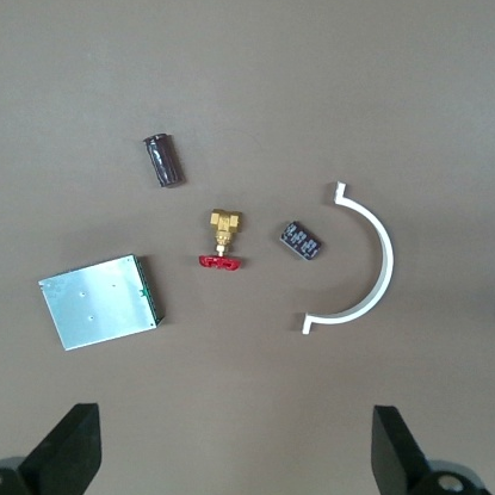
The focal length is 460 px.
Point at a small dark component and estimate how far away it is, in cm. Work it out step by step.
Pixel: (297, 236)
Opposite edges: (285, 228), (316, 254)
Apparent size = √((316 − 285)² + (254 − 228)²) = 40 px
True size ≈ 5.0 cm
Distance from the camera = focal length × true size ÷ apparent size = 460 × 5.0 ÷ 40 = 57.5 cm
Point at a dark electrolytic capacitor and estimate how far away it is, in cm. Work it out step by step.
Pixel: (159, 144)
Opposite edges: (155, 134), (175, 185)
Apparent size = √((175 − 155)² + (185 − 134)²) = 55 px
True size ≈ 6.5 cm
Distance from the camera = focal length × true size ÷ apparent size = 460 × 6.5 ÷ 55 = 54.4 cm
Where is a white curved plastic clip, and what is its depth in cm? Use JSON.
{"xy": [387, 268], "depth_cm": 57.7}
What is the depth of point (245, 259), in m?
0.60
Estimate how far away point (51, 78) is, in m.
0.57
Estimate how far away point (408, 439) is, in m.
0.13
